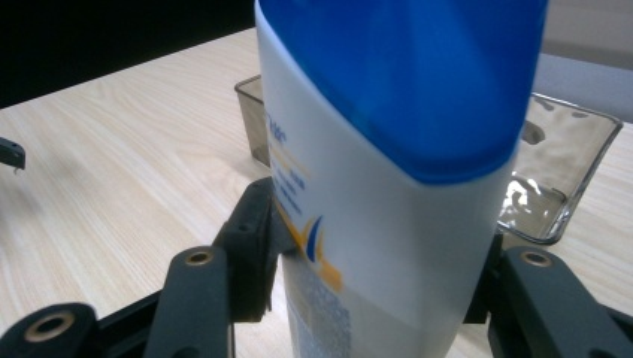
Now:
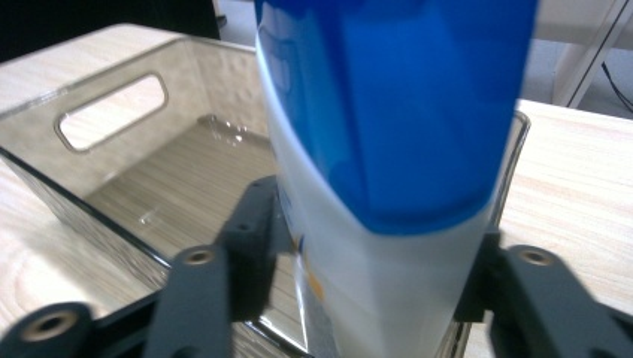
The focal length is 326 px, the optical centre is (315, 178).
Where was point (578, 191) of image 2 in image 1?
out of view
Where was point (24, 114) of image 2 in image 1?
[255, 82]
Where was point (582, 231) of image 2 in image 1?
out of view
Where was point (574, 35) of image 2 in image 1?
out of view
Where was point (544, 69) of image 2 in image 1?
out of view
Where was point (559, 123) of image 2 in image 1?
out of view
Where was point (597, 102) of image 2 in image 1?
out of view
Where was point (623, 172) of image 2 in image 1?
out of view
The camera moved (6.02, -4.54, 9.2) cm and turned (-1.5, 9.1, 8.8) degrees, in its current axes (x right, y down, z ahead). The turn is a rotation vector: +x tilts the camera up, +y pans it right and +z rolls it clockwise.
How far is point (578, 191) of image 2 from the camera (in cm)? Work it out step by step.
In image 1: out of view, so can't triangulate
Estimated depth: about 22.7 cm
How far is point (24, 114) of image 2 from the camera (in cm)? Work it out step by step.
In image 1: (255, 82)
Lens distortion: small
With the camera's turn undone = (255, 82) rotated by (1.5, -9.1, -8.8) degrees = (183, 83)
Shift in x = 183 - 24 = 159 px
Pixels from centre = 183 - 315 = -132 px
Depth = (focal length * move right - pixels from centre * move ahead) / shift = (326 * 6.02 - (-132) * 9.2) / 159 = (1962.52 - (-1214.4)) / 159 = 3176.92 / 159 = 20.0 cm
